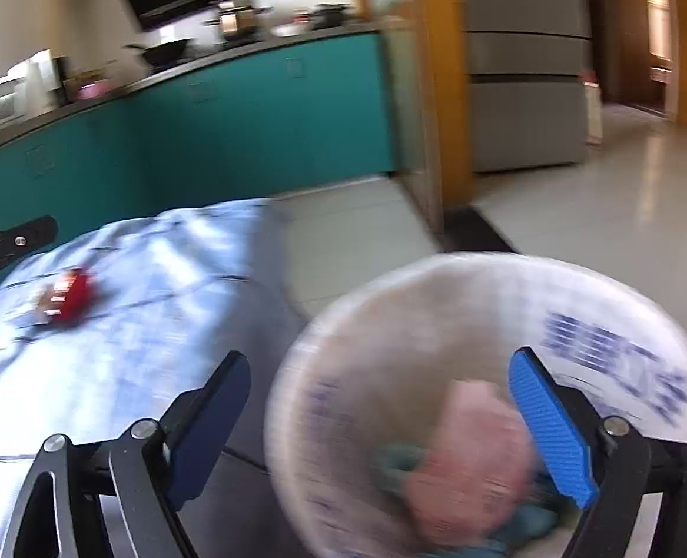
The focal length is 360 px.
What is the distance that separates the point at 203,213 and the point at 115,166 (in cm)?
132.2

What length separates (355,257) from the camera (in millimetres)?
1261

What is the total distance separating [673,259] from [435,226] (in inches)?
36.77

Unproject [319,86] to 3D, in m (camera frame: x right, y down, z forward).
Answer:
(-0.130, -0.881, 1.508)

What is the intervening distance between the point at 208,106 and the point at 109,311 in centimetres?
151.5

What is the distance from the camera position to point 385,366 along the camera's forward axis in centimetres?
29.6

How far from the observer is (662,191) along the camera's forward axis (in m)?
1.29

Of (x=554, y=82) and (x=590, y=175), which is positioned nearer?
(x=554, y=82)

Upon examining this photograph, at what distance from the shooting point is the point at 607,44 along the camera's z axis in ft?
9.04

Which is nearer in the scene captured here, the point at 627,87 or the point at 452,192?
the point at 452,192

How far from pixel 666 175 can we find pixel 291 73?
215.4 cm

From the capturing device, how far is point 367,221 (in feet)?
4.82

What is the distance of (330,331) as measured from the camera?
258mm

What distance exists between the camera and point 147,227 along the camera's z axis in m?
0.48

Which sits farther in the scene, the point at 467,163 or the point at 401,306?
the point at 467,163

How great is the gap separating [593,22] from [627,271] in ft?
13.20

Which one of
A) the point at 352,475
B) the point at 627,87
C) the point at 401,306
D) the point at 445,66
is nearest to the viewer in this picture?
the point at 352,475

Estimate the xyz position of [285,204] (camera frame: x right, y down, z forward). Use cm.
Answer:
(-29.2, -36.4, 175.5)

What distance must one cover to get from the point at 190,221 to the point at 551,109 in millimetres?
1754

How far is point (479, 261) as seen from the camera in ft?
0.97

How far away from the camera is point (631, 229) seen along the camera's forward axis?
1.10 metres

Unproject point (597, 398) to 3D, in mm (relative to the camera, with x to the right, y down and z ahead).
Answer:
(211, 107, 241)

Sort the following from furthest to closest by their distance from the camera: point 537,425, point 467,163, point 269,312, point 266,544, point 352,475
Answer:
1. point 467,163
2. point 269,312
3. point 352,475
4. point 266,544
5. point 537,425
